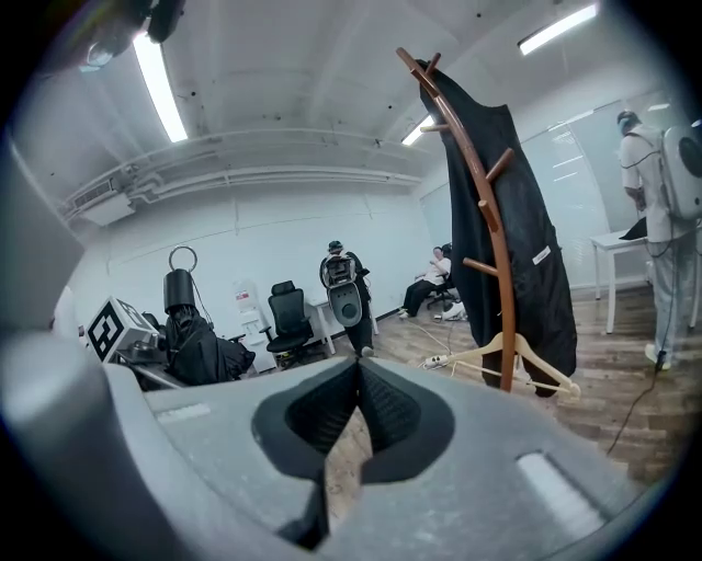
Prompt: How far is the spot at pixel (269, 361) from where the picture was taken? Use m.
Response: Approx. 2.05 m

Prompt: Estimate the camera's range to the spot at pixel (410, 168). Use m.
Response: Approx. 3.53 m

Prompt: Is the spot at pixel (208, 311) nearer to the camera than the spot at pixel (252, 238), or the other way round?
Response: The spot at pixel (208, 311)

